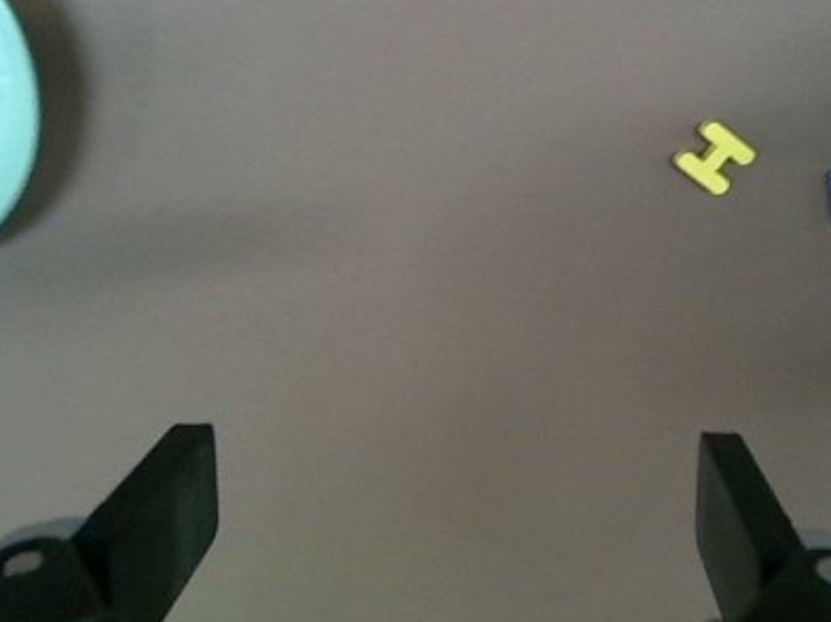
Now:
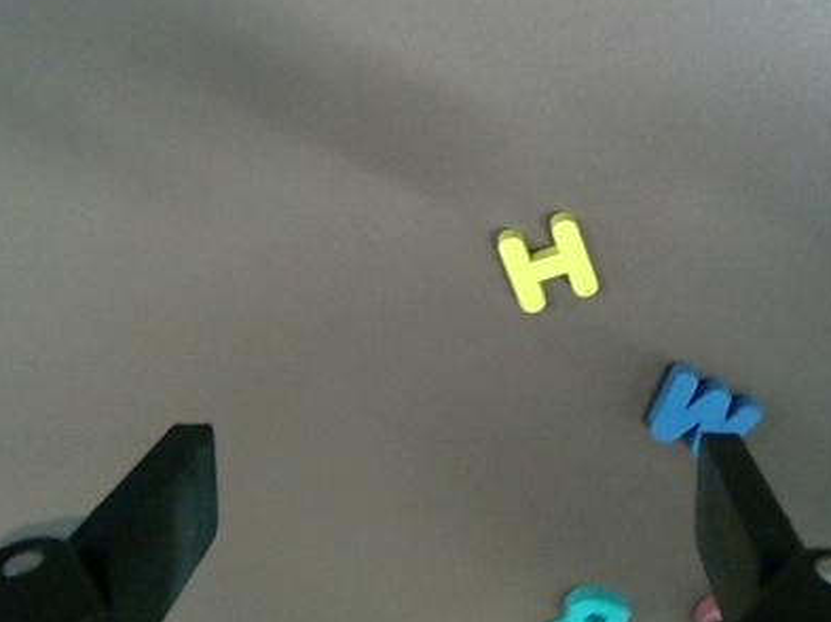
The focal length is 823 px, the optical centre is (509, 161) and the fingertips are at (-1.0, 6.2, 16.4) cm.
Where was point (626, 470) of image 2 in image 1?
out of view
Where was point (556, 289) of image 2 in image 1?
[728, 169]
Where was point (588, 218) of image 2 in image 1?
[722, 115]
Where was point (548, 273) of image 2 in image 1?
[718, 162]
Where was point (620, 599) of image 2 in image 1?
out of view
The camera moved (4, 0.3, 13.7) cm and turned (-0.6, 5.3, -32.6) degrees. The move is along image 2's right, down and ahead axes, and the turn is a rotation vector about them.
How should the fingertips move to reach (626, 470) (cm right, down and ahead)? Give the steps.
In image 1: out of view, so can't triangulate
Estimated depth: about 33.6 cm
Right of the camera = (x - centre x) * depth / focal length = (626 - 509) * 33.6 / 823 = 4.8 cm
Down from the camera = (y - centre y) * depth / focal length = (470 - 161) * 33.6 / 823 = 12.6 cm
From the fingertips = (right, down, depth) - fingertips = (4.8, 12.6, 33.6) - (-1.0, 6.2, 16.4) = (5.8, 6.4, 17.2) cm
Between the fingers? no
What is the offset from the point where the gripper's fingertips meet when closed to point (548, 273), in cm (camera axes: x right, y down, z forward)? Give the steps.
In image 1: (718, 162)
Lens distortion: small
Corrected for the turn = (718, 162) rotated by (0.6, -5.3, 32.6) degrees = (612, 243)
Shift in x = 612 - 548 = 64 px
Pixels from centre = 612 - 509 = 103 px
Depth = (focal length * move right - pixels from centre * move ahead) / shift = (823 * 4 - 103 * 13.7) / 64 = (3292 - 1411.1) / 64 = 1880.9 / 64 = 29.4 cm
Right of the camera = (x - centre x) * depth / focal length = (548 - 509) * 29.4 / 823 = 1.4 cm
Down from the camera = (y - centre y) * depth / focal length = (273 - 161) * 29.4 / 823 = 4.0 cm
From the fingertips = (right, down, depth) - fingertips = (1.4, 4.0, 29.4) - (-1.0, 6.2, 16.4) = (2.4, -2.2, 13.0) cm
Between the fingers? no
